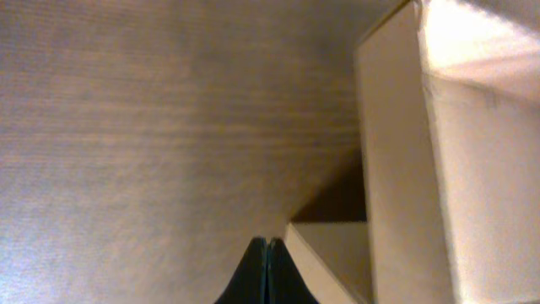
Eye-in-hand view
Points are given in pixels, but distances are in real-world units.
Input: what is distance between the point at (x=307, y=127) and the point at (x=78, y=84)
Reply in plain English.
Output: Going straight from the point at (x=307, y=127) to the point at (x=78, y=84) covers 5.4 inches.
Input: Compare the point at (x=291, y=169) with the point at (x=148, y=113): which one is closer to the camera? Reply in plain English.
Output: Weighing the point at (x=291, y=169) against the point at (x=148, y=113) for camera distance, the nearer is the point at (x=148, y=113).
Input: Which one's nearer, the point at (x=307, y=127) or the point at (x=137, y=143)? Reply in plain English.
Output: Comparing the point at (x=307, y=127) and the point at (x=137, y=143), the smaller distance from the camera belongs to the point at (x=137, y=143).
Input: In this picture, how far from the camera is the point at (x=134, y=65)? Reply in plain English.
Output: The point at (x=134, y=65) appears at a camera distance of 5.8 inches.
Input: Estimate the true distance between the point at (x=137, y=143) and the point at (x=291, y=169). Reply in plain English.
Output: The real-world distance between the point at (x=137, y=143) and the point at (x=291, y=169) is approximately 4.0 inches.
